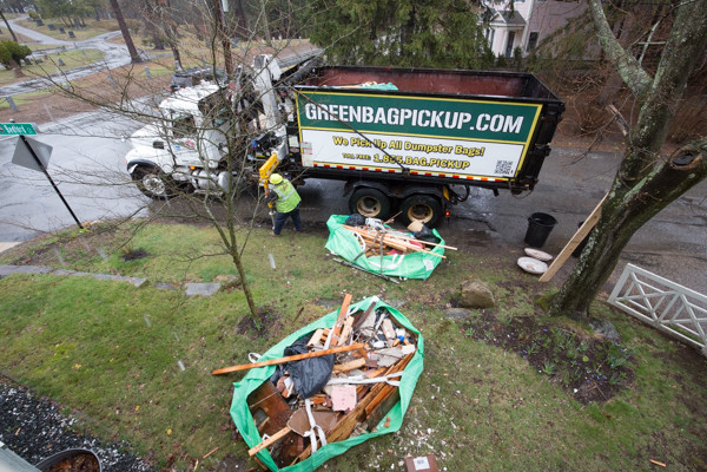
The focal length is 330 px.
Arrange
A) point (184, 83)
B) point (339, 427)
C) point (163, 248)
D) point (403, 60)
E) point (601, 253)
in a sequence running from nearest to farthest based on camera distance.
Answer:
point (339, 427) → point (601, 253) → point (163, 248) → point (403, 60) → point (184, 83)

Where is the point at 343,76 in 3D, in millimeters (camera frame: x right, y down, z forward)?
(-281, -4484, 9219)

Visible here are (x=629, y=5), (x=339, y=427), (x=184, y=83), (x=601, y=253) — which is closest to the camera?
(x=339, y=427)

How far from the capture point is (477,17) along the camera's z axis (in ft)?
38.2

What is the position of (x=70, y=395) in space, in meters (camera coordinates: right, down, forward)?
(-3.66, 2.06, 4.24)

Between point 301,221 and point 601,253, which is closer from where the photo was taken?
point 601,253

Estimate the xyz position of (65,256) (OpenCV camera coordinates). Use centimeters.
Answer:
(-613, 44, 698)

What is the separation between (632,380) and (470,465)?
262 centimetres

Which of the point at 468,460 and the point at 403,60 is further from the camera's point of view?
the point at 403,60

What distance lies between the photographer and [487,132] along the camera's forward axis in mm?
6344

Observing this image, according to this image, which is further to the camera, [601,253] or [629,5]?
[629,5]

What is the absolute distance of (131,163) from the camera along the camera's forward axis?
29.3 feet

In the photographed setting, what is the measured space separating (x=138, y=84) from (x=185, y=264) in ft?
11.5

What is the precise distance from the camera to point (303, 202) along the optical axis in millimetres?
9328

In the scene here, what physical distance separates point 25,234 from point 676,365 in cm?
1340

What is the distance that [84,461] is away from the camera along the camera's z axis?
3434 mm

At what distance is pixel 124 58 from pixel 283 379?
118ft

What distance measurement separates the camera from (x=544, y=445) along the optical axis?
378 centimetres

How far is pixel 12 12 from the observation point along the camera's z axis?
6166 centimetres

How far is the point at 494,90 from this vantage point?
845cm

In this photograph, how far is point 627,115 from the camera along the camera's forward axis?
13.7 m

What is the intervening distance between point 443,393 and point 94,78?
82.5ft

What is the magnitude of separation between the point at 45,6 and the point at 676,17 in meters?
62.1
